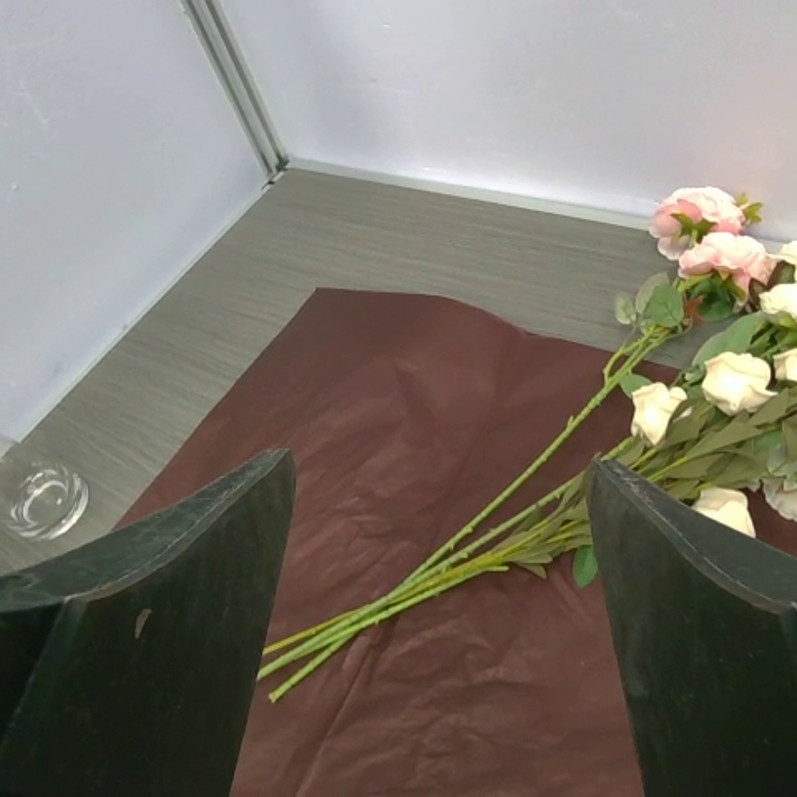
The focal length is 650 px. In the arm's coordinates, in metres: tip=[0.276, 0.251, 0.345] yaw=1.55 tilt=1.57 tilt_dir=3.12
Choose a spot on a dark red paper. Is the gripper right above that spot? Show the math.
Dark red paper: pixel (410, 405)
Where the gripper would land: (560, 759)
Gap right in the image: about -0.102 m
Gap up in the image: about 0.280 m
Image right, in the arm's axes = (cos(yaw), sin(yaw)) = (cos(1.55), sin(1.55)) = (0.021, 1.000)
Image up, in the arm's axes = (-sin(yaw), cos(yaw)) = (-1.000, 0.021)
Move = gap right * image right + gap up * image up = -0.102 * (0.021, 1.000) + 0.280 * (-1.000, 0.021) = (-0.282, -0.096) m
Target = tip + move = (0.276, 0.251) + (-0.282, -0.096) = (-0.006, 0.155) m
Length of the move = sqrt((-0.282)^2 + (-0.096)^2) = 0.298 m
Lined up (within 0.02 m)? 0.298 >= 0.02, so no
